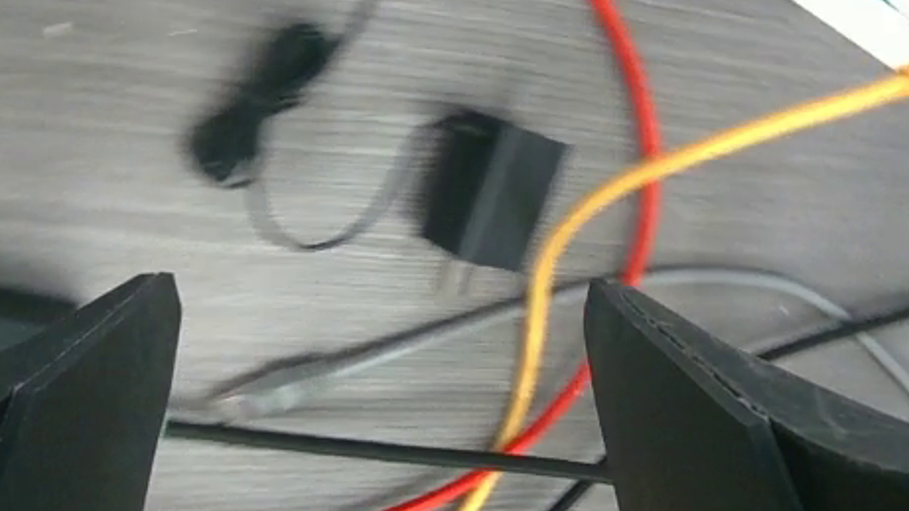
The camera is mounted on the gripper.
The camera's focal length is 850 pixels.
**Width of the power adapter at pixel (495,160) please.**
Something like 42 mm.

